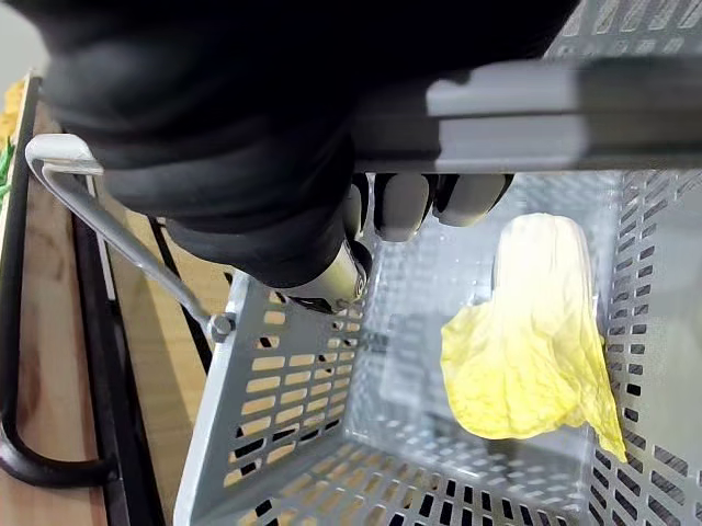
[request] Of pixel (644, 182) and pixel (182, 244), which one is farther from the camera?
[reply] Pixel (644, 182).
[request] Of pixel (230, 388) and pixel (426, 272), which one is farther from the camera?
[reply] Pixel (426, 272).
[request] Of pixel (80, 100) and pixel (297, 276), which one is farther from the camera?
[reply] Pixel (297, 276).
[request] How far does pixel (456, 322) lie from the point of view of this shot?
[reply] Around 0.29 metres.
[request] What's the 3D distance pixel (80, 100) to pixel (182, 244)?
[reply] Around 0.03 metres.
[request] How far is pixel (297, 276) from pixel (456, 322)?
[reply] Around 0.24 metres.
